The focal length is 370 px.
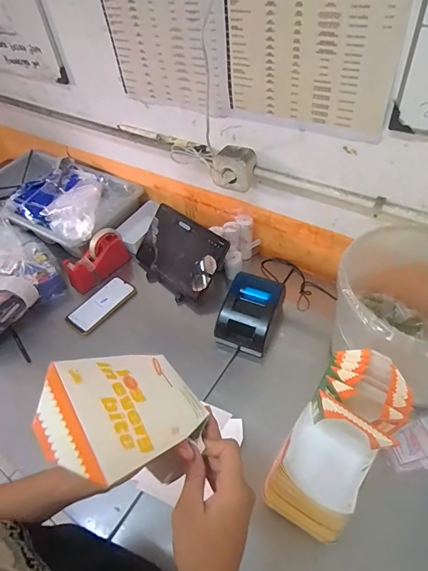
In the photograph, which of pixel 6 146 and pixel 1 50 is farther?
pixel 6 146

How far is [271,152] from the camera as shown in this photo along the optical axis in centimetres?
76.1

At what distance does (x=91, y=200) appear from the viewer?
97.5 cm

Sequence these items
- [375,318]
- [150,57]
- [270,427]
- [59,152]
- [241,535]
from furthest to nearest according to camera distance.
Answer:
[59,152] → [270,427] → [150,57] → [375,318] → [241,535]

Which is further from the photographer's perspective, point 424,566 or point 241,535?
point 424,566

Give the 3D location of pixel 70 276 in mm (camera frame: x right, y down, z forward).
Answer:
(-372, -24, 957)

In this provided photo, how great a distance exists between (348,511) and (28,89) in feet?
4.237

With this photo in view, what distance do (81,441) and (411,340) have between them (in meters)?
0.437

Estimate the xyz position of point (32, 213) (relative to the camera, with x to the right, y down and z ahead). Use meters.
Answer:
(-0.515, -0.203, 1.049)

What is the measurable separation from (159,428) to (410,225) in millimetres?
563

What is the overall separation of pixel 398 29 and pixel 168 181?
0.636 metres

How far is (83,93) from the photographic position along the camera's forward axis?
100.0 centimetres

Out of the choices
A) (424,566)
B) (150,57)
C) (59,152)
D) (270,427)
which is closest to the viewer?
(150,57)

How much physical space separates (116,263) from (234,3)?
64.0 centimetres

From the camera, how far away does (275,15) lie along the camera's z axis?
0.570 meters

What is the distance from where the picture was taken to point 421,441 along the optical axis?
0.631 metres

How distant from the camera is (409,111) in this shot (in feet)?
1.829

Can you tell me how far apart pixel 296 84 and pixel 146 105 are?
39.8cm

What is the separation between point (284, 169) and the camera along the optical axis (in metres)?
0.777

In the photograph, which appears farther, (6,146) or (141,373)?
(6,146)

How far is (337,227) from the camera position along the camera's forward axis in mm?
783

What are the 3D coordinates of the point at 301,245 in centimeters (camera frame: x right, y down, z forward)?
(20.4, -9.2, 86.3)

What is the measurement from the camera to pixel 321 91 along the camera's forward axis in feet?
1.993
